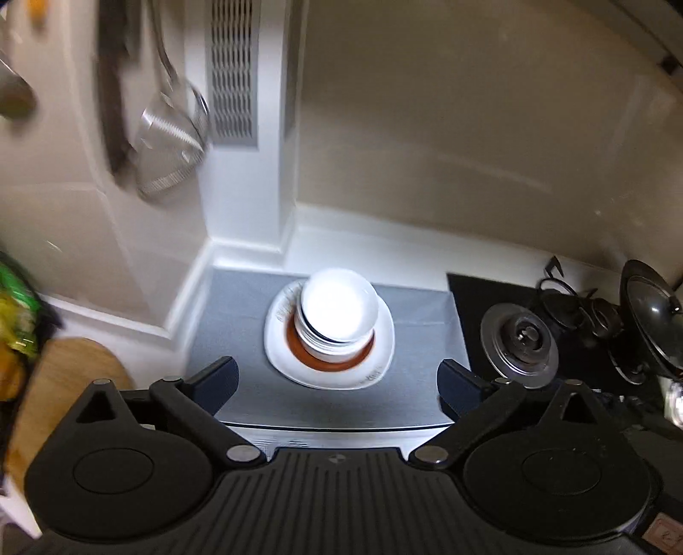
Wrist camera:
the surface at 389,432 farther than the hanging strainer at 171,140 by (m) = 0.140
the surface at 375,92 range from camera (m) = 0.493
the surface at 228,68 observed depth (m) = 0.349
the surface at 492,76 camera distance (m) = 0.433
